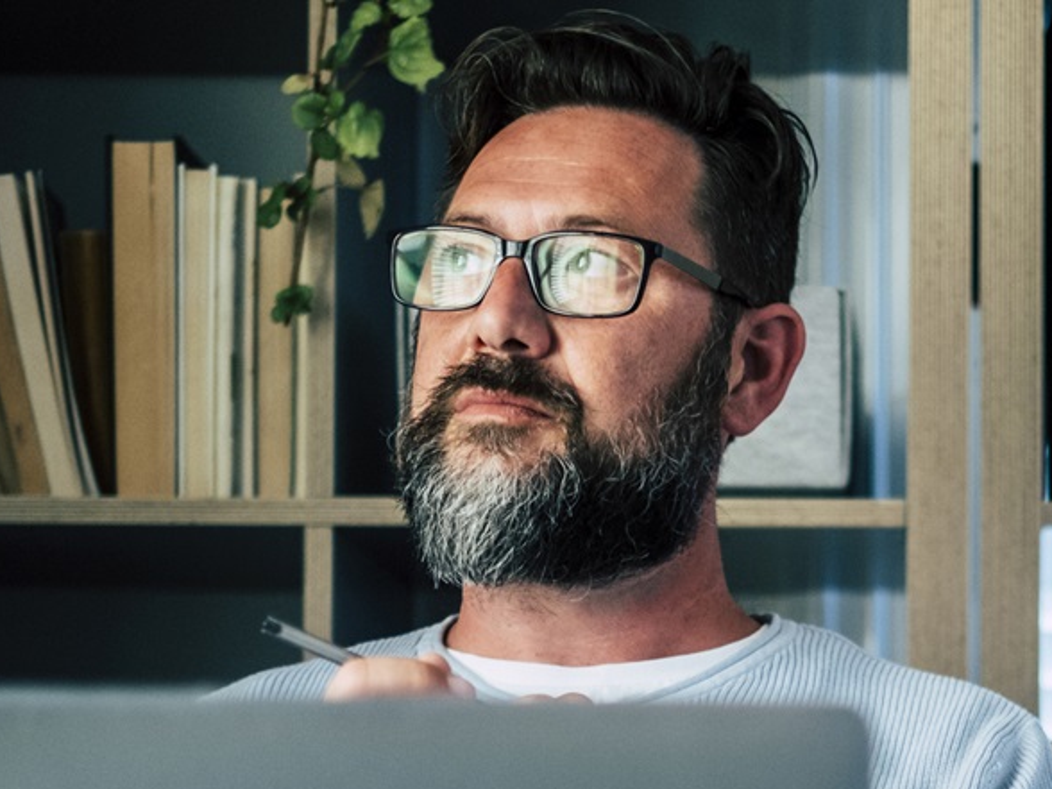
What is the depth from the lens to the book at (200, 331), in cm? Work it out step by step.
Opposite edges: (198, 168), (196, 498)
Real size across the line of sight ≈ 27.8 cm
Size in the image = √((198 - 196)² + (498 - 168)²) = 330 px
Focal length ≈ 1900 px
Depth = focal length · real size / size in the image = 1900 · 27.8 / 330 = 160.1 cm
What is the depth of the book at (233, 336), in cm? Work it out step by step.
Opposite edges: (237, 181), (233, 497)
Real size across the line of sight ≈ 26.7 cm
Size in the image = √((237 - 233)² + (497 - 181)²) = 316 px
Depth = focal length · real size / size in the image = 1900 · 26.7 / 316 = 160.5 cm
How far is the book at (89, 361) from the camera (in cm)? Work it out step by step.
Opposite edges: (87, 228), (98, 491)
Real size across the line of sight ≈ 22.7 cm
Size in the image = √((98 - 87)² + (491 - 228)²) = 263 px
Depth = focal length · real size / size in the image = 1900 · 22.7 / 263 = 164.0 cm
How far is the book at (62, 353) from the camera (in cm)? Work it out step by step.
Opposite edges: (32, 169), (85, 494)
Real size across the line of sight ≈ 28.0 cm
Size in the image = √((85 - 32)² + (494 - 169)²) = 329 px
Depth = focal length · real size / size in the image = 1900 · 28.0 / 329 = 161.7 cm
